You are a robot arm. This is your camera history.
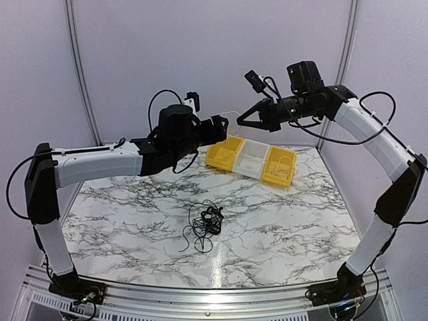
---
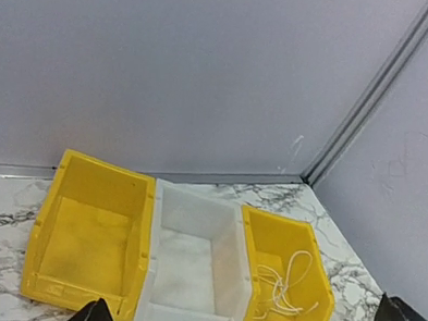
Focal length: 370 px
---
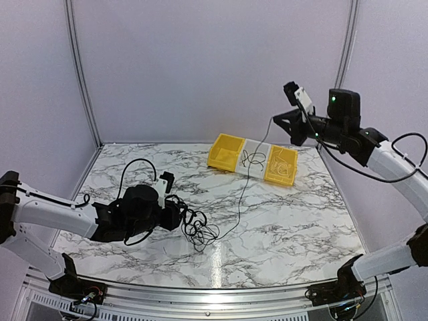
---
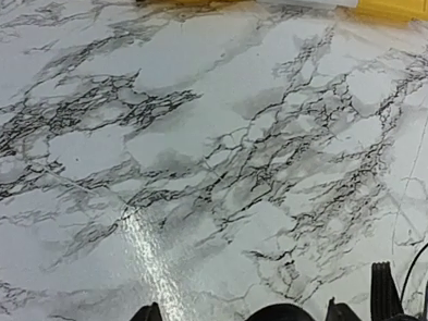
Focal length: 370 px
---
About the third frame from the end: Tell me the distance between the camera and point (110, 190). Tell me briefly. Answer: Roughly 0.46 metres.
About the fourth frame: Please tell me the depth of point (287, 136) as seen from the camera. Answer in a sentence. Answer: Its depth is about 0.28 metres.
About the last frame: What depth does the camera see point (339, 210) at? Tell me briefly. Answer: 0.25 metres, roughly.
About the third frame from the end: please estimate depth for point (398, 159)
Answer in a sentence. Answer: Point (398, 159) sits about 0.65 metres away.
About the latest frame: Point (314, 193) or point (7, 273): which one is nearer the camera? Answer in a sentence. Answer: Point (7, 273) is nearer.
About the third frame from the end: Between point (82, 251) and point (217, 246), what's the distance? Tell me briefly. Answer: Roughly 0.18 metres.
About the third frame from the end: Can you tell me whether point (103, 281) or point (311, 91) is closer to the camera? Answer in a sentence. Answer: Point (103, 281) sits closer.
